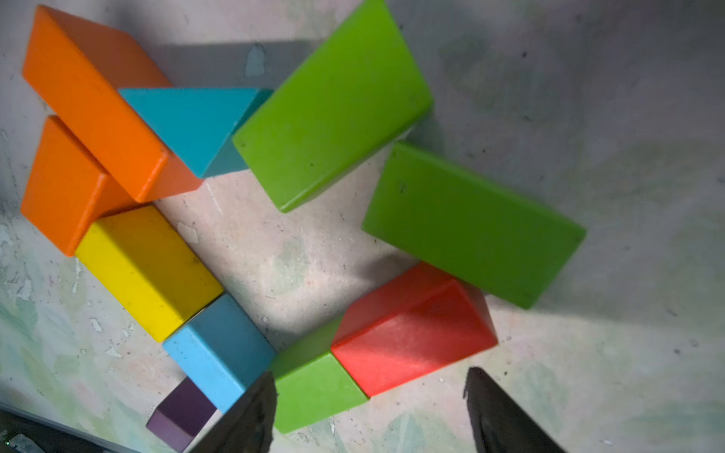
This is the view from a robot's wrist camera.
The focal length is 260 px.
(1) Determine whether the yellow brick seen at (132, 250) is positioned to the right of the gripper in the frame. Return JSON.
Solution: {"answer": false}
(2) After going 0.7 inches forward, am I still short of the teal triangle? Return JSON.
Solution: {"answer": true}
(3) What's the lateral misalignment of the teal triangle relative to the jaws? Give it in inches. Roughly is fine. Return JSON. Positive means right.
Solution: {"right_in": -2}
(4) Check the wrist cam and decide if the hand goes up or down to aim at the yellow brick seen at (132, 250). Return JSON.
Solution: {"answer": "up"}
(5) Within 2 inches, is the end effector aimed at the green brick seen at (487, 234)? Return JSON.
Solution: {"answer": false}
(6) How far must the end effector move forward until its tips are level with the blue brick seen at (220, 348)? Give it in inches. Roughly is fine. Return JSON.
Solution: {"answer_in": 1}
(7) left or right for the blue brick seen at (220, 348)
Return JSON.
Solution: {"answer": "left"}
